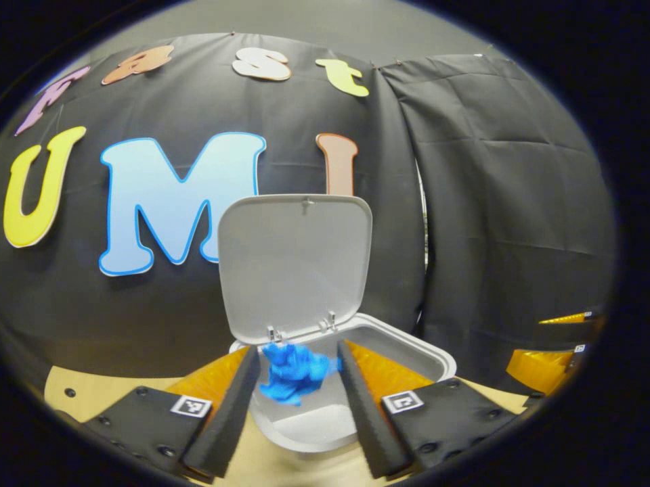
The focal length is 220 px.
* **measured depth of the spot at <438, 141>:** 59.1 cm
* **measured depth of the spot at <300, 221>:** 24.1 cm
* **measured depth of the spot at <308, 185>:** 53.8 cm
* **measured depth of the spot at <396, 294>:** 72.2 cm
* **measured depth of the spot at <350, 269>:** 29.9 cm
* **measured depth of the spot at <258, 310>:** 23.7 cm
